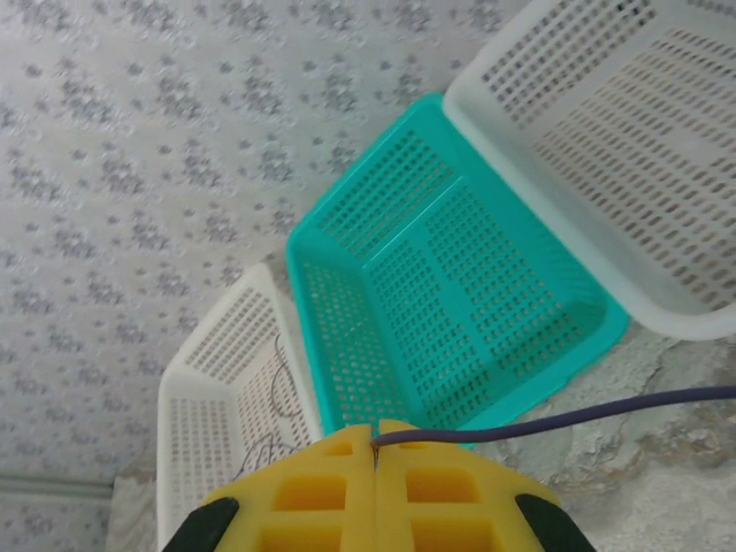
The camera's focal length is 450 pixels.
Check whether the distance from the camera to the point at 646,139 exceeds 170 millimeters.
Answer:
Yes
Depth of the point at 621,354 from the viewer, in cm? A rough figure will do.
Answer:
Somewhere near 35 centimeters.
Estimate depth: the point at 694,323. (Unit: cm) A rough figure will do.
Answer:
Maybe 24 centimeters.
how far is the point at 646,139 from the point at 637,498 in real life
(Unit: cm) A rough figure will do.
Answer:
It comes to 31 centimeters.
